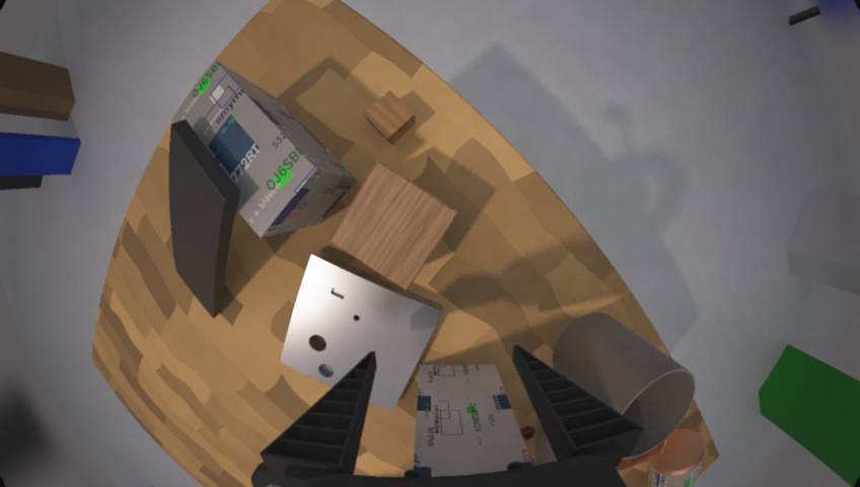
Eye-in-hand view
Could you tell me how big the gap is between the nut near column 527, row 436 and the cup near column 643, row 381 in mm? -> about 58 millimetres
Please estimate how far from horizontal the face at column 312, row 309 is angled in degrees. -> about 0°
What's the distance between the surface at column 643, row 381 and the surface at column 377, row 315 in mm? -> about 180 millimetres
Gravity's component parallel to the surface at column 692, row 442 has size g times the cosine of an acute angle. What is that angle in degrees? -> about 0°
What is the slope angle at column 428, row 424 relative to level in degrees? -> about 90°
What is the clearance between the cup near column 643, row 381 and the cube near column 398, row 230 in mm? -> about 133 millimetres
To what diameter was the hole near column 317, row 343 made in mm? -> about 15 millimetres
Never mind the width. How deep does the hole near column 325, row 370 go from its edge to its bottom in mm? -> about 7 millimetres
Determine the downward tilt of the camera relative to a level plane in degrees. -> about 82°
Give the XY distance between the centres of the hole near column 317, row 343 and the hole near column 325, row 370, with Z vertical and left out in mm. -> about 25 millimetres
